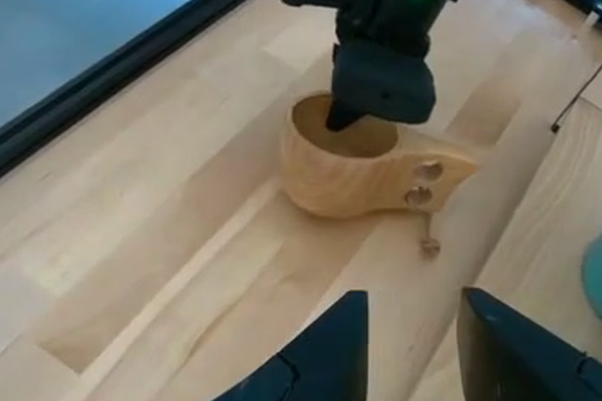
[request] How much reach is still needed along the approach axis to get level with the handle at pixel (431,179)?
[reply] I'd say 31.3 centimeters.
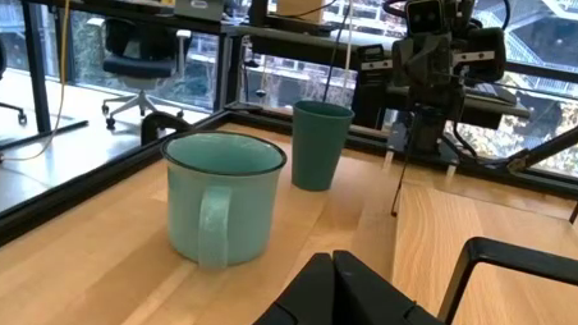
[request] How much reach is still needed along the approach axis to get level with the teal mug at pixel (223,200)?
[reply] I'd say 21.4 centimeters.
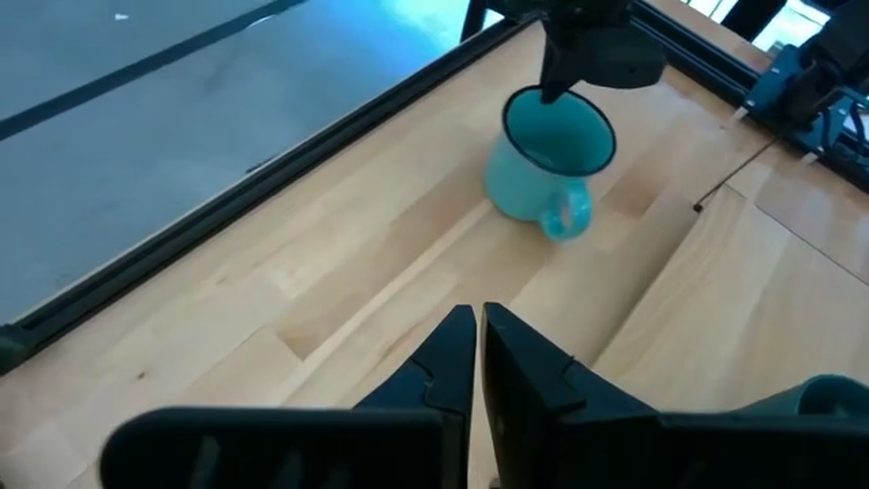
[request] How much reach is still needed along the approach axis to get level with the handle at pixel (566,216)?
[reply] I'd say 28.9 centimeters.
